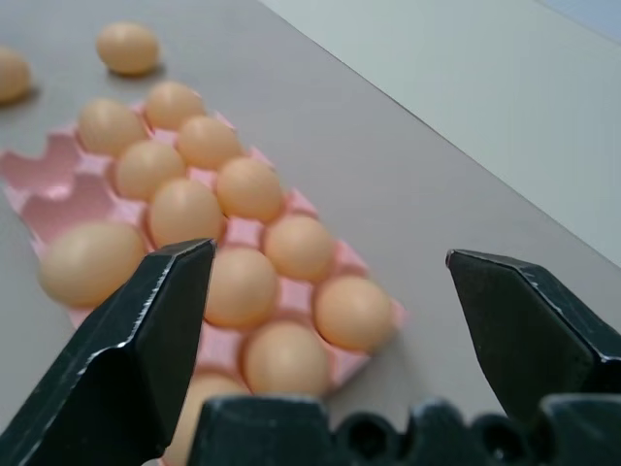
Operator: Say how far the loose eggs located at [129, 47] is from the spot at pixel [514, 388]. Round it. Don't guess: give "unknown" if it isn't shown.
Robot: 36 centimetres
Operator: What is the depth value of the spot at pixel [431, 123]? Round it.
Robot: 36 centimetres
Operator: Estimate the camera's range to the carton located at [29, 170]. Round it. Don't guess: give "unknown" if it isn't shown.
Robot: 24 centimetres
